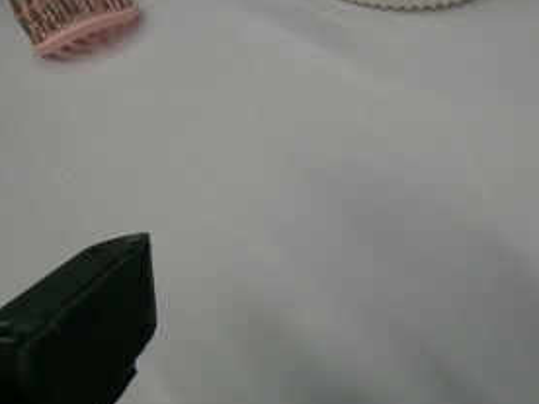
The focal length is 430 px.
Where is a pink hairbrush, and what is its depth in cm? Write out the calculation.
Location: (69, 12)
Edges: (16, 18), (135, 18)
Size in pixels = 135 - 16 = 119 px
Real size ≈ 8.0 cm
Depth = focal length * real size / size in pixels = 430 * 8.0 / 119 = 28.9 cm
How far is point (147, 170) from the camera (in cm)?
20.1
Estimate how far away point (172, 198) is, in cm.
18.8
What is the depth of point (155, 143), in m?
0.212
